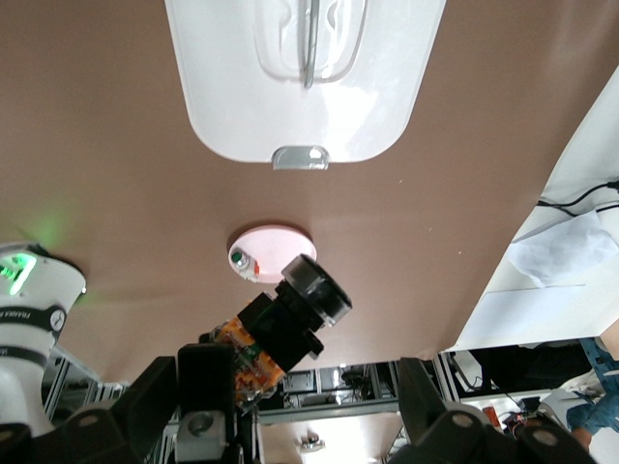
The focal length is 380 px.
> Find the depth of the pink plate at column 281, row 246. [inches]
30.4
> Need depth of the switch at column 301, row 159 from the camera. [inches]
16.8
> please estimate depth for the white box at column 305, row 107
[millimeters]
382
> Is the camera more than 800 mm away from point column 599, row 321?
yes
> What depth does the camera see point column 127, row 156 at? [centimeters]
58.2
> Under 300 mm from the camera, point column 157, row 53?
no
